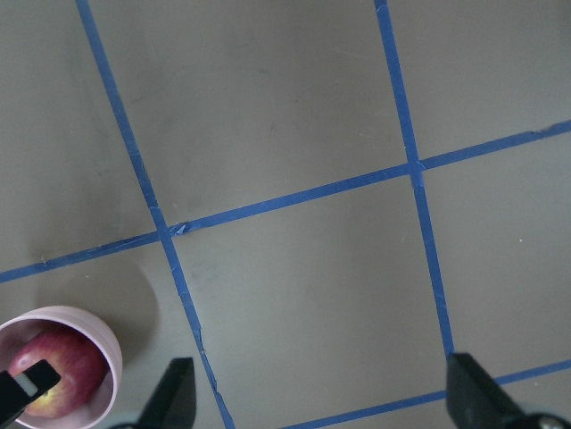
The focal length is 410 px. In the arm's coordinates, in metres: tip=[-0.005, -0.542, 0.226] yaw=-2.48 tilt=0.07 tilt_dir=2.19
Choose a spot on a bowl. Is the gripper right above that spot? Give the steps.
Bowl: at (90, 334)
Going straight down, the gripper lands at: (302, 236)
Gap right in the picture ~ -0.183 m
Gap up in the picture ~ -0.072 m
Picture right, in the arm's axes = (cos(yaw), sin(yaw)) = (cos(-2.48), sin(-2.48)) = (-0.789, -0.614)
Picture up, in the arm's axes = (-sin(yaw), cos(yaw)) = (0.614, -0.789)
Move = gap right * picture right + gap up * picture up = -0.183 * (-0.789, -0.614) + (-0.072) * (0.614, -0.789) = (0.100, 0.169) m
Target = tip + move = (-0.005, -0.542) + (0.100, 0.169) = (0.095, -0.373) m
Distance to move = sqrt(0.100**2 + 0.169**2) = 0.196 m
Lined up (within 0.02 m)? 0.196 >= 0.02, so no
